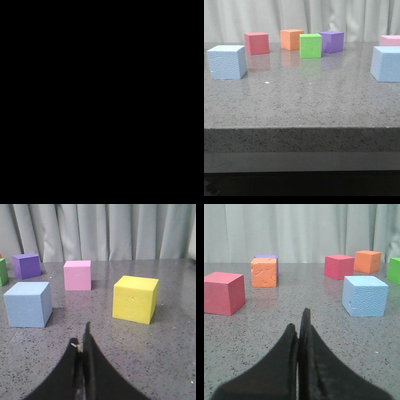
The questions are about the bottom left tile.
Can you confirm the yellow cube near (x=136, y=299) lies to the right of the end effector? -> Yep
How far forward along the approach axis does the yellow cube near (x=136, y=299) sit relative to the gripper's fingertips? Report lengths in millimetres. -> 200 mm or so.
